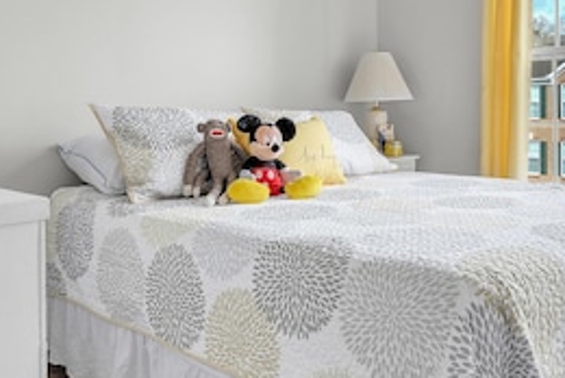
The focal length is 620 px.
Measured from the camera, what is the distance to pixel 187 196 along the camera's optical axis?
2.37 meters

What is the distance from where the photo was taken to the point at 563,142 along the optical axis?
3136 mm

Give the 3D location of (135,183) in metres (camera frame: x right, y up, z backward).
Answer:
(-0.50, 0.04, -2.39)

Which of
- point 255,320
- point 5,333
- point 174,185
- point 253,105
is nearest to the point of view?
point 5,333

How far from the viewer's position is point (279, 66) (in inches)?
137

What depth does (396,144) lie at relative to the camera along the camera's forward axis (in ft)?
11.8

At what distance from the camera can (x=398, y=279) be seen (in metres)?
1.32

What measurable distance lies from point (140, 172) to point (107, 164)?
0.26 meters

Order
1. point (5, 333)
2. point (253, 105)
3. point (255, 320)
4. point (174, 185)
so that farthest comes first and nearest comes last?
1. point (253, 105)
2. point (174, 185)
3. point (255, 320)
4. point (5, 333)

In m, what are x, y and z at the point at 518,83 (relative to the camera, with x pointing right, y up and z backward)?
(1.26, 0.56, -3.07)

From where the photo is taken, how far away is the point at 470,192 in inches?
88.6

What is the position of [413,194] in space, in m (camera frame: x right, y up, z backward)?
(0.50, -0.02, -2.27)

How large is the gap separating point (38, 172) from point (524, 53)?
2.35 metres

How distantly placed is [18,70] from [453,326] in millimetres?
2192

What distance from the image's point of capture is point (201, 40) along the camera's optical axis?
3.18 m

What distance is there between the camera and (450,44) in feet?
11.4

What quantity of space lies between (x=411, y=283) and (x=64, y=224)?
5.16 feet

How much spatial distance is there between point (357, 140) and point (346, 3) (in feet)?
3.74

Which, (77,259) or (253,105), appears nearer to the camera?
(77,259)

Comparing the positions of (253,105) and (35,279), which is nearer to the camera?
(35,279)

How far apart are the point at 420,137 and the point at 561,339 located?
2.59 metres

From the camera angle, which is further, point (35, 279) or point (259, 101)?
point (259, 101)

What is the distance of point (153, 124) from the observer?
2475 mm
